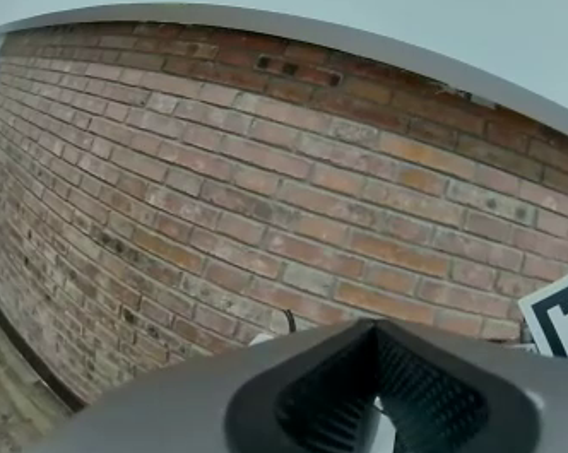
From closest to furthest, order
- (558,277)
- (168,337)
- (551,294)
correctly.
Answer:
(551,294) < (558,277) < (168,337)

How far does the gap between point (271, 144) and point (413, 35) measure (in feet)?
1.270

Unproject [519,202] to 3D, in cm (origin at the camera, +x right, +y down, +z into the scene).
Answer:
(52.8, -4.5, 42.7)

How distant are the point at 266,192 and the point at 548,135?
0.720 m

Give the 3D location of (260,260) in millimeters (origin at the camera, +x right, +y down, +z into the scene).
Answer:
(-53, 77, 608)

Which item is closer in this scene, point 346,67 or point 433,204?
point 433,204

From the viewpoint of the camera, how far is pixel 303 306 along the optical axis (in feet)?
1.912

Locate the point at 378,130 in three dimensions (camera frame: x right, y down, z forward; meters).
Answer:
(0.203, -0.216, 0.524)

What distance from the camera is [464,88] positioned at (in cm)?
41.1

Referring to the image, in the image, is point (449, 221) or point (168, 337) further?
point (168, 337)

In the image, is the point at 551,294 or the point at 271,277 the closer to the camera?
the point at 551,294

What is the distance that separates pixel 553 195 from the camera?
1.292ft

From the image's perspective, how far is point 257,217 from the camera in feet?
1.998

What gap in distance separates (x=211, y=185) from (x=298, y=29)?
1.341 feet

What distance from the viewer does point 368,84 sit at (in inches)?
20.75

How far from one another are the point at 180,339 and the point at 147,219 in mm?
315

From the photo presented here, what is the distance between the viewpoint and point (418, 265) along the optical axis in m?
0.506

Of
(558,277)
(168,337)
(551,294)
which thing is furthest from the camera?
(168,337)

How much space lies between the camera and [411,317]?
0.513 metres

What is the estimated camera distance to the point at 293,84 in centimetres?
58.1

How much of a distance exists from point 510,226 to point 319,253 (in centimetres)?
45.1

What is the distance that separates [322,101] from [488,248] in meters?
0.520

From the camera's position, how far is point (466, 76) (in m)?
0.372
